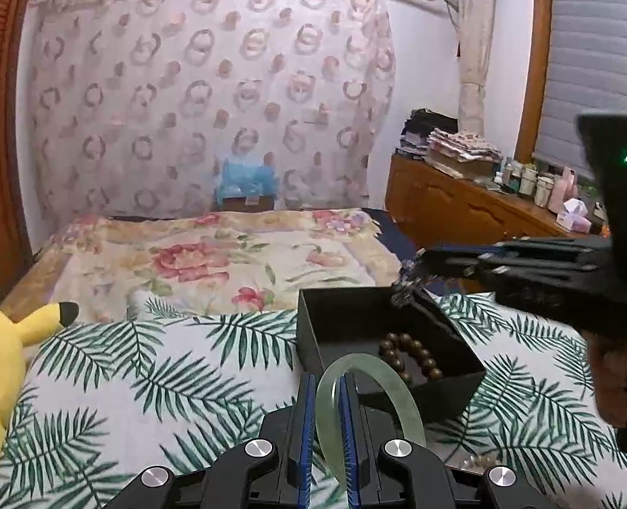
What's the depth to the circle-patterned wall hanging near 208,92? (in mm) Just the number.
1756

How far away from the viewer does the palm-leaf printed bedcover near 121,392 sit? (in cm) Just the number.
23.8

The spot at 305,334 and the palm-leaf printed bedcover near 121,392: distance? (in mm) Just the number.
172

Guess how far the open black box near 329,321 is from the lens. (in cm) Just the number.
31.7

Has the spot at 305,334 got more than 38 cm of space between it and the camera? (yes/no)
No.

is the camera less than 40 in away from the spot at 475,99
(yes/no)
No.

